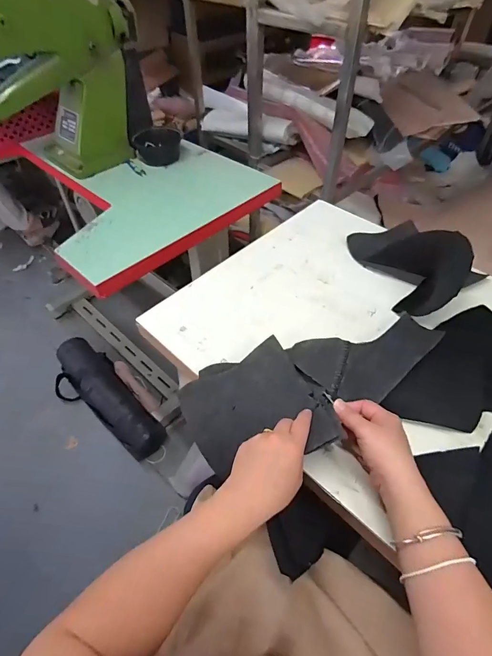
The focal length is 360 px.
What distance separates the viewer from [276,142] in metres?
1.308

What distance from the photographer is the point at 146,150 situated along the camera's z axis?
99.2 centimetres

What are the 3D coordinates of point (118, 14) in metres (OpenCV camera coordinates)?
(-0.294, -0.724, 0.841)

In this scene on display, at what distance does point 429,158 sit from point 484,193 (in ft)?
1.290

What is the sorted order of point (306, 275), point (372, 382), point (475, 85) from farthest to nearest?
point (475, 85)
point (306, 275)
point (372, 382)

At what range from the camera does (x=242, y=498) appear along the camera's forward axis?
37.5cm

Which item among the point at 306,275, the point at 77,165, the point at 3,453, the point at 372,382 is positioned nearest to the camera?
the point at 372,382

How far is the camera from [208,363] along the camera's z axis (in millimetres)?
565

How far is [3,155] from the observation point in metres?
1.073

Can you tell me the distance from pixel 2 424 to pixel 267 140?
4.415 ft

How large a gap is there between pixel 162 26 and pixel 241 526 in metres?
2.414

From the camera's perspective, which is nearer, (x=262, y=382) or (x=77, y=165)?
(x=262, y=382)

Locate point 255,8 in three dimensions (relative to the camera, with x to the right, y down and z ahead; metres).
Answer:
(0.026, -0.887, 1.014)

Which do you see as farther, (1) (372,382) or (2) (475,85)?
(2) (475,85)

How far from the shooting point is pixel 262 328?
2.017ft

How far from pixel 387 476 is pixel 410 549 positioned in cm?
6.6

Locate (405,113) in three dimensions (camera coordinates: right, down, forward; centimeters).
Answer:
(66.7, -89.6, 152.5)

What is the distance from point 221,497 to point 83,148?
0.915 m

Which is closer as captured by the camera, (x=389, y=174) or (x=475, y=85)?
(x=475, y=85)

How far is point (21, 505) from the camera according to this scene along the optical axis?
113.6 centimetres

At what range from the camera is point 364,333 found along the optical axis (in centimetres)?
60.3

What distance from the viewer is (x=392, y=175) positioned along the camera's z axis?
2.007 m

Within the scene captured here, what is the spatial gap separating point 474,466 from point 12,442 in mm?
1312
